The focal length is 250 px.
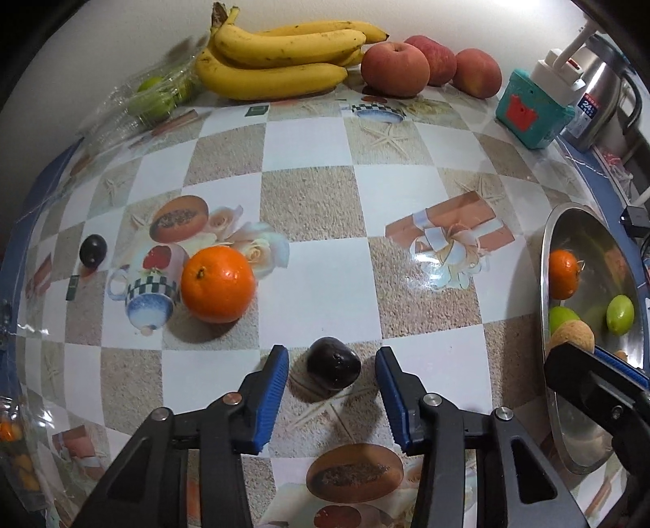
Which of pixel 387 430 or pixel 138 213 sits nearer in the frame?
pixel 387 430

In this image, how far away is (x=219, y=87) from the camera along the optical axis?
17.7 cm

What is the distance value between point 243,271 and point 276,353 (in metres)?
0.042

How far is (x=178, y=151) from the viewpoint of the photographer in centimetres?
17.5

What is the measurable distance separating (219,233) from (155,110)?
0.211m

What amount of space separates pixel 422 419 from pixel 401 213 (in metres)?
0.126

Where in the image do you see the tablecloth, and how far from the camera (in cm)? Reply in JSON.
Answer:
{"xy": [325, 284], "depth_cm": 14.0}

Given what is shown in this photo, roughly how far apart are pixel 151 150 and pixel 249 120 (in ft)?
0.359

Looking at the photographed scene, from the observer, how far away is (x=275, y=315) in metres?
0.134

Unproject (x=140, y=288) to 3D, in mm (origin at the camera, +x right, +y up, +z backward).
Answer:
(-131, -2, -137)

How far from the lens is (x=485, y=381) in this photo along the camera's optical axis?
0.400 feet

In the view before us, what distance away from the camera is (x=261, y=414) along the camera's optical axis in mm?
73

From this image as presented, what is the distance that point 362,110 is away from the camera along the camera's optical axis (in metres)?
0.189

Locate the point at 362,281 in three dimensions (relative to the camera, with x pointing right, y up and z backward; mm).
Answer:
(19, 2, -140)

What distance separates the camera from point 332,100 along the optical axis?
7.72 inches

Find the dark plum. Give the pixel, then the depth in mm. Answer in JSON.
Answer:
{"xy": [334, 368], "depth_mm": 106}

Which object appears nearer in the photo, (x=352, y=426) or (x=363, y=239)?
(x=352, y=426)

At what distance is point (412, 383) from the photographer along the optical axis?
0.085 m

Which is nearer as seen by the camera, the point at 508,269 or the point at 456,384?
the point at 456,384
